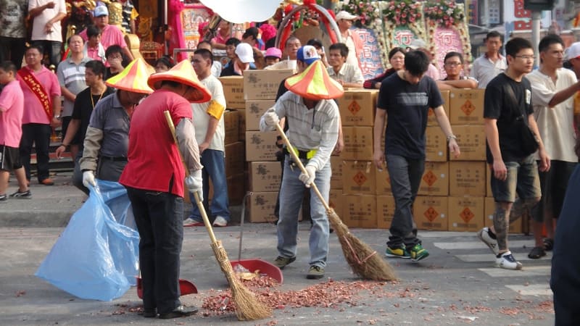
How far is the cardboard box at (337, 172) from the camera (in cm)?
1089.8
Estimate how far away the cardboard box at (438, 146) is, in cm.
1034.4
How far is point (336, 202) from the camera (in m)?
10.891
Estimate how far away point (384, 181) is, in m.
10.555
